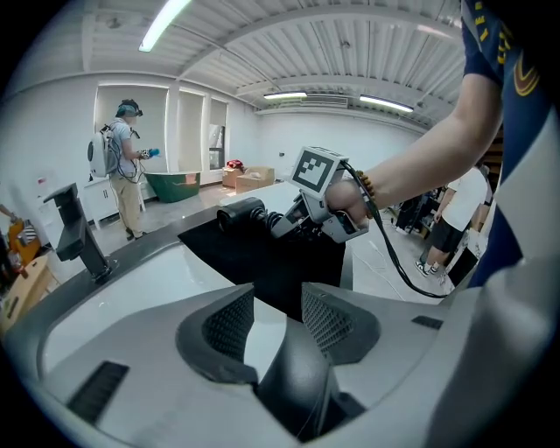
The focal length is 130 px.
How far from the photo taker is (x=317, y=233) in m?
0.26

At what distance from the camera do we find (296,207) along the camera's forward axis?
23.1 centimetres

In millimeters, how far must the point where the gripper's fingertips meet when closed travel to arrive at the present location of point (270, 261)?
144

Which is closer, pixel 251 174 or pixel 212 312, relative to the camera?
pixel 212 312

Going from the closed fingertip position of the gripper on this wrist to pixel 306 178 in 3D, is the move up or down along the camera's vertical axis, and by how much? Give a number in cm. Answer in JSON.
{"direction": "up", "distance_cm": 11.5}

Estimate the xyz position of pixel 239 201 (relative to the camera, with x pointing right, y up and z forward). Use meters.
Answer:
(-0.098, 0.050, 0.326)

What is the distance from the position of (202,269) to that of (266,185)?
2.89m

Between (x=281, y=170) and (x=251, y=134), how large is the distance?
175.1 centimetres

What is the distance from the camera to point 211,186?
3635 mm

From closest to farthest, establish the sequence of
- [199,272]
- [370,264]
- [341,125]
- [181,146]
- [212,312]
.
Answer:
1. [212,312]
2. [199,272]
3. [370,264]
4. [181,146]
5. [341,125]

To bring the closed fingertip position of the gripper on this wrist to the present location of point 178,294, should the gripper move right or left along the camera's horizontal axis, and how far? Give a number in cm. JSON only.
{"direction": "left", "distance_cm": 18.4}

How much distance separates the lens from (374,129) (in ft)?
9.46

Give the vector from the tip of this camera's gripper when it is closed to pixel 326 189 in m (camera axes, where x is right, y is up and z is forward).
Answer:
(0.066, 0.102, 0.080)

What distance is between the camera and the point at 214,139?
357.4cm

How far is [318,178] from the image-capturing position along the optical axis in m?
0.18

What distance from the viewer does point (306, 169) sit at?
18.2 centimetres

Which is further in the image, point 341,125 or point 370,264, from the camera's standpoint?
point 341,125

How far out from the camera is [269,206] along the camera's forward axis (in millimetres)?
1046

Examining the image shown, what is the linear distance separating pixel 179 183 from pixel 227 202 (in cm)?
222.5

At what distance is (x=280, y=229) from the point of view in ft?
0.88

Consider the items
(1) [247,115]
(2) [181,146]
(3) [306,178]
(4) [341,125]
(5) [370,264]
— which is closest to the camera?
(3) [306,178]

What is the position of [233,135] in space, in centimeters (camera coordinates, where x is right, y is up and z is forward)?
(-146.5, 282.5, 376.0)

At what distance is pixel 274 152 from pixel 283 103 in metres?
1.75

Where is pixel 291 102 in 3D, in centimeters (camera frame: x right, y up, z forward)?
(44.5, 382.0, 339.6)

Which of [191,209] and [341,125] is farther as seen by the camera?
[341,125]

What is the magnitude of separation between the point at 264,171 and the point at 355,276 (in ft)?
8.58

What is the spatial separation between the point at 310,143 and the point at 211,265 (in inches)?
184.29
